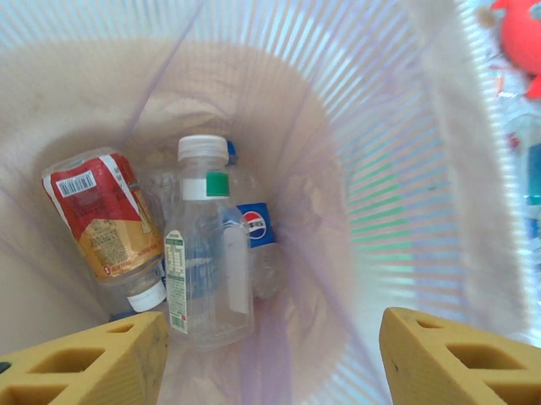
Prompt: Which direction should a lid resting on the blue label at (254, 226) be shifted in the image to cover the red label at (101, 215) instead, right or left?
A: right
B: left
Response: B

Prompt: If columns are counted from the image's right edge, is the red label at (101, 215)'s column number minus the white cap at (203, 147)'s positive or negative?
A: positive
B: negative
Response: A

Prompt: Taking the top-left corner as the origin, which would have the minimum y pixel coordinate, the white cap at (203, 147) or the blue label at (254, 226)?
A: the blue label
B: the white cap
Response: B

